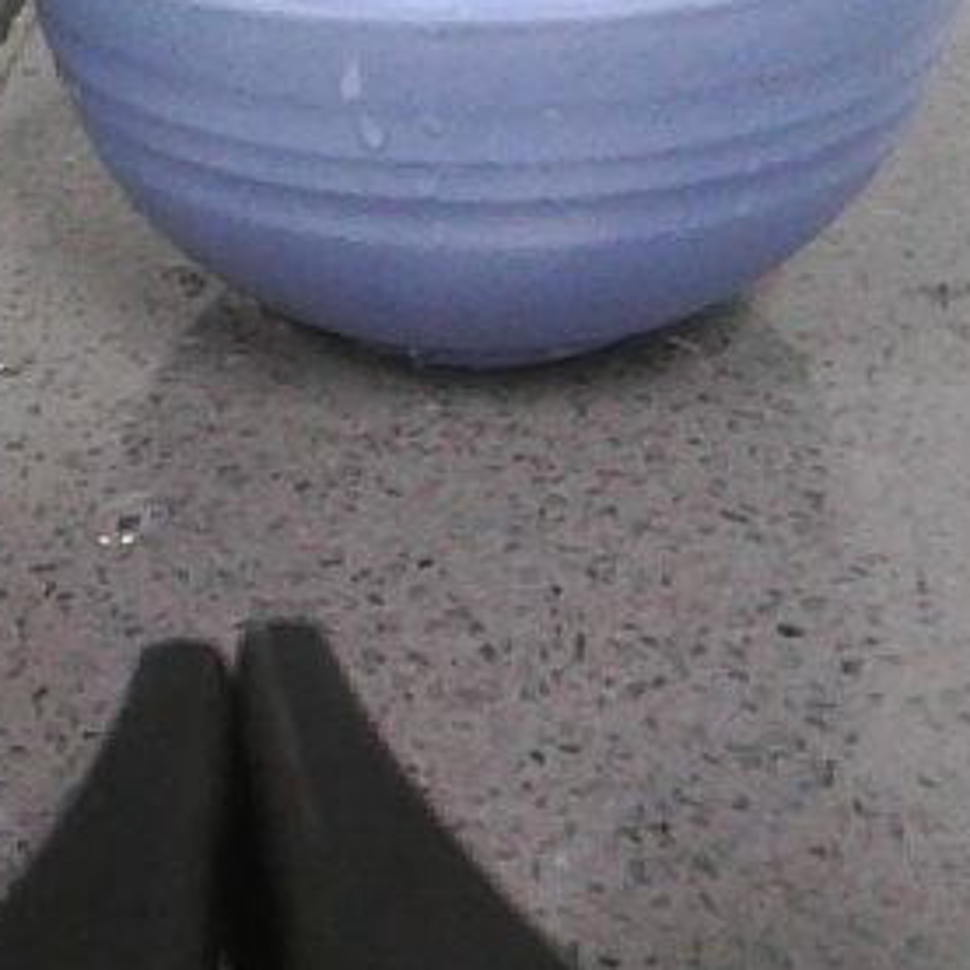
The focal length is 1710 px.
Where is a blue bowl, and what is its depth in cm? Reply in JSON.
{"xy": [513, 47], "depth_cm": 20.2}
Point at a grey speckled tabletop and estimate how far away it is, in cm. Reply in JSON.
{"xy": [789, 681], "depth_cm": 20.8}
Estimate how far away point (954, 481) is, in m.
0.242
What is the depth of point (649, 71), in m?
0.206
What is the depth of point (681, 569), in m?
0.228
